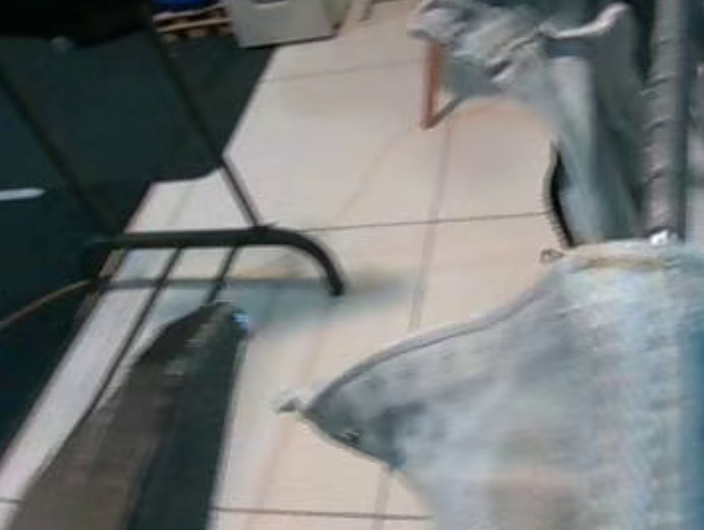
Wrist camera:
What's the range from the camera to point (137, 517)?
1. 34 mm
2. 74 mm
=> 2
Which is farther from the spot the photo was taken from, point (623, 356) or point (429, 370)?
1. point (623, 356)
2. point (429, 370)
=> 2
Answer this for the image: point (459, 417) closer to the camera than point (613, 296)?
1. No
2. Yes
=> 1
